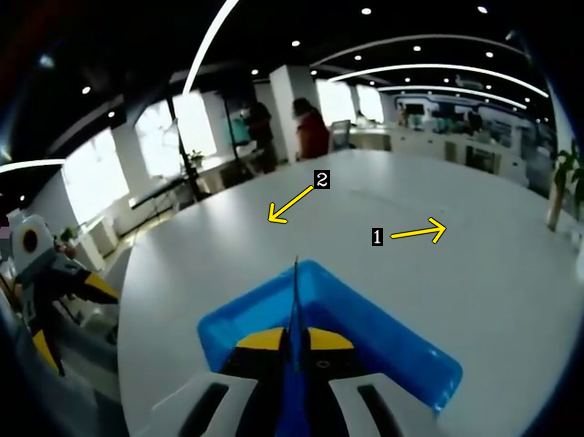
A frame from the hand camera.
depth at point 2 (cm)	40.6
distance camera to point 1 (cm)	26.4
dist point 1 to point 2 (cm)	34.2
